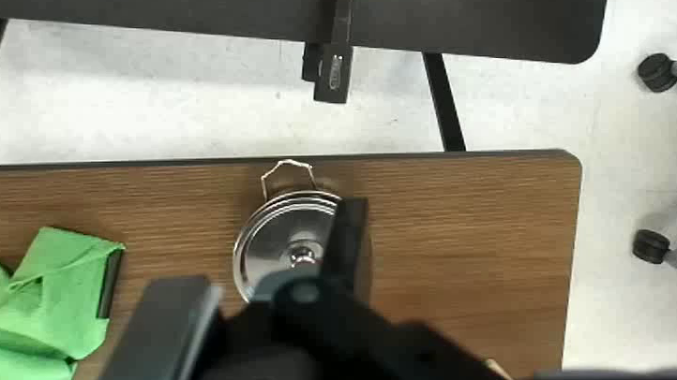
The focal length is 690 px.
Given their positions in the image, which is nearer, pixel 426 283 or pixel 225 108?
pixel 426 283

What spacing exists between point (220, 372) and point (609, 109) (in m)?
1.252

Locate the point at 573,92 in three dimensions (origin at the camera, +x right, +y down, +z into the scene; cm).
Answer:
(43.3, -18.1, 121.6)

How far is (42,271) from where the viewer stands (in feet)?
1.573

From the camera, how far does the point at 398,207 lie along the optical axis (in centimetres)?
52.0

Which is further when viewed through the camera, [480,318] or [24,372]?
[480,318]

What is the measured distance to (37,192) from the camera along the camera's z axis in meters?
0.499

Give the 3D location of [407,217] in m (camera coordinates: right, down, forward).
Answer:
(0.053, 0.021, 0.523)

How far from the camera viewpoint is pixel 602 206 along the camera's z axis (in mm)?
1295

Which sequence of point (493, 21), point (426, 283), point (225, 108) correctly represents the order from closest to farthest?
point (493, 21) → point (426, 283) → point (225, 108)

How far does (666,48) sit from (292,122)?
0.704 m

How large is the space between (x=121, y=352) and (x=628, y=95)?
4.187ft

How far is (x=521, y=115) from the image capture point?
122.2 centimetres

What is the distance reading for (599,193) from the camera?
128.6 cm

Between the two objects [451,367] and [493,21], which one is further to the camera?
[493,21]

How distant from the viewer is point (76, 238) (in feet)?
1.637

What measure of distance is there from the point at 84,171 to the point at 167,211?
59mm

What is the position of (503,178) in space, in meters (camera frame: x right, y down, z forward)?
(0.127, -0.009, 0.519)

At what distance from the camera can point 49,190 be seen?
49.9 centimetres

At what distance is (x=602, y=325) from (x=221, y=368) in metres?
1.415

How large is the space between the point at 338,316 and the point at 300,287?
1.0 cm

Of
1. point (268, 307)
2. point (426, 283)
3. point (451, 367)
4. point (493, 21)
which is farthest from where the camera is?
point (426, 283)

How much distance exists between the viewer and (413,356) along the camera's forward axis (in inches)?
3.64
